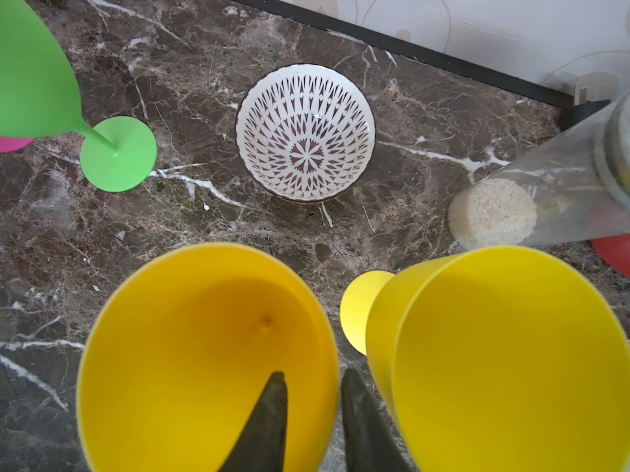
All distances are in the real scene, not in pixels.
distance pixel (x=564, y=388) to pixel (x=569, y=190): 9.9 cm
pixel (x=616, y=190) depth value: 12.6 cm
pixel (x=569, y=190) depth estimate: 14.7 cm
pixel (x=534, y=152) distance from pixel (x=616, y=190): 5.9 cm
